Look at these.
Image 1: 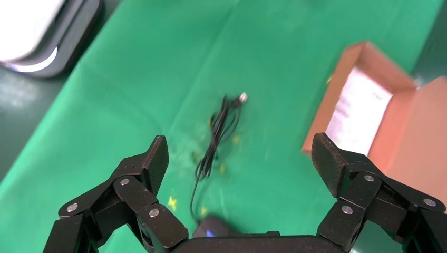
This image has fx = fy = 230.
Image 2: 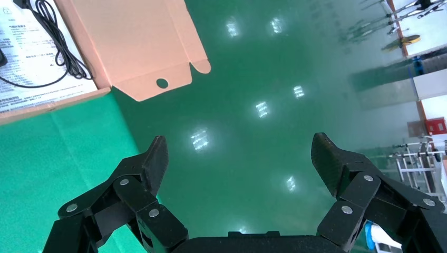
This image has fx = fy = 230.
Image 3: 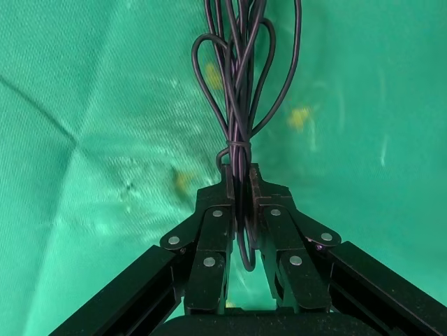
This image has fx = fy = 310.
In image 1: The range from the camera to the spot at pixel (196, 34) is 41.1 centimetres.
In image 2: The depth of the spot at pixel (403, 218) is 9.1 centimetres.
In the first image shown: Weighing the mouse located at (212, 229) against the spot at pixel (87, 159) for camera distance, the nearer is the spot at pixel (87, 159).
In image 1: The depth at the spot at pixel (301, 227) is 48.0 centimetres.
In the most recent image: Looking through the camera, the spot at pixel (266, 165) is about 18.9 centimetres away.
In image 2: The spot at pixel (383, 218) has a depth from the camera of 9.8 centimetres.
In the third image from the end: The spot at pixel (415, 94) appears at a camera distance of 51.3 centimetres.
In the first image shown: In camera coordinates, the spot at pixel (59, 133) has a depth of 34.0 centimetres.
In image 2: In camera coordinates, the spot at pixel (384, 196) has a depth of 9.8 centimetres.
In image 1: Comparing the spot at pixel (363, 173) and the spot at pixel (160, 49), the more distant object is the spot at pixel (160, 49).
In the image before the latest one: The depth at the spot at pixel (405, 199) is 9.1 centimetres.
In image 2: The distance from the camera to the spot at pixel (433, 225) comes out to 7.8 centimetres.
